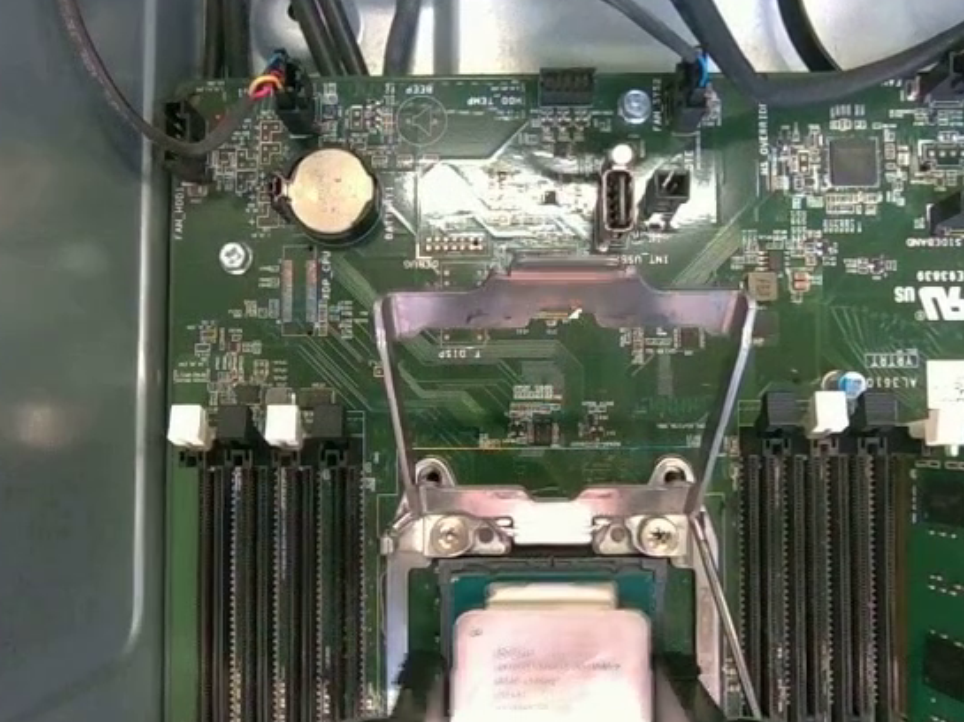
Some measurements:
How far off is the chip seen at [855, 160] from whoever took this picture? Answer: ~16.4 cm
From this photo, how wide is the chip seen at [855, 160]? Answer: ~1.2 cm
